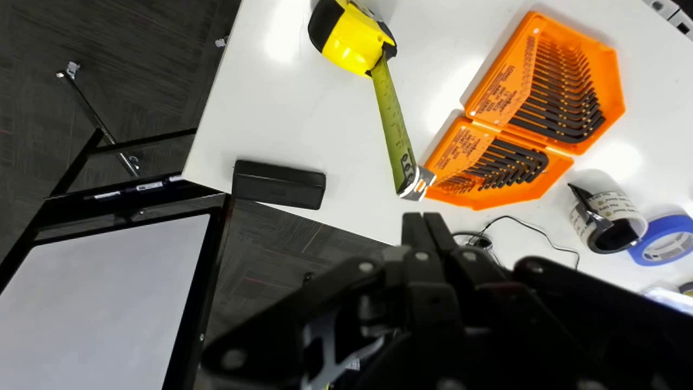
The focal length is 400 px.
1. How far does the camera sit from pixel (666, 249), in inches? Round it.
roughly 27 in
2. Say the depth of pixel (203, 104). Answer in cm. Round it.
roughly 166 cm
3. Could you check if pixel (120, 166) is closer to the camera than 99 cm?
no
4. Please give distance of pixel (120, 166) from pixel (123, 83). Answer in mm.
roughly 409 mm
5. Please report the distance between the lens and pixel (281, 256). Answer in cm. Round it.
roughly 221 cm
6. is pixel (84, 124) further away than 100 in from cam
no
